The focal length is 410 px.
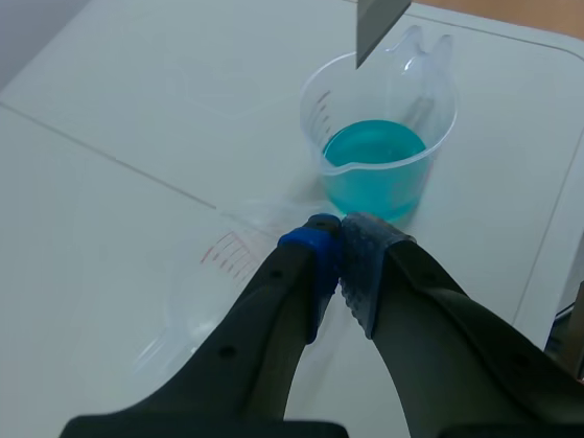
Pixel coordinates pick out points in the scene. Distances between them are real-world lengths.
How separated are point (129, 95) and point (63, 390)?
0.271 m

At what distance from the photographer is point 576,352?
0.447 metres

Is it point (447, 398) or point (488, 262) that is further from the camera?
point (488, 262)

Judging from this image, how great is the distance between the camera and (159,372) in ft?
0.926

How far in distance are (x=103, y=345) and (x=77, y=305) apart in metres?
0.042

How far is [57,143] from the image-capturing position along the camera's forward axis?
398 millimetres

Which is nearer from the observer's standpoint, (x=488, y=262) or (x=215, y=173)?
(x=488, y=262)

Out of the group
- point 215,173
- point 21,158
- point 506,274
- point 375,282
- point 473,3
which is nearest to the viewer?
point 375,282

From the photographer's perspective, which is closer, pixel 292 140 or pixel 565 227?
pixel 565 227

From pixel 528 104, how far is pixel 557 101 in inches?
0.85

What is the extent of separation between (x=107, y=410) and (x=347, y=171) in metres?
0.224

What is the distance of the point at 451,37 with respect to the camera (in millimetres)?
367

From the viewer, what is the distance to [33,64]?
1.506 ft

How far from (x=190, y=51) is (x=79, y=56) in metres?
0.130

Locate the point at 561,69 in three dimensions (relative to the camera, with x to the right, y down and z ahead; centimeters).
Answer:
(22.2, -12.3, 32.9)

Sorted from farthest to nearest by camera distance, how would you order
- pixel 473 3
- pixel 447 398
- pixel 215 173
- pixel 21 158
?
pixel 473 3
pixel 21 158
pixel 215 173
pixel 447 398

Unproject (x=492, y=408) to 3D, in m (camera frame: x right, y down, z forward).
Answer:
(0.031, 0.030, 0.063)

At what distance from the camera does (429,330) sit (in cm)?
8.2

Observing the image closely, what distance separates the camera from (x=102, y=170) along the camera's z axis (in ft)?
1.224

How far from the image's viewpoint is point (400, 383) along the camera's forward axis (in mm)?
97

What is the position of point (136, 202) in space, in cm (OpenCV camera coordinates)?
(-13.2, -1.4, 35.1)

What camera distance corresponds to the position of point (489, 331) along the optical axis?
72 mm

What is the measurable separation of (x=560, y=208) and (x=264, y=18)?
32.9 cm
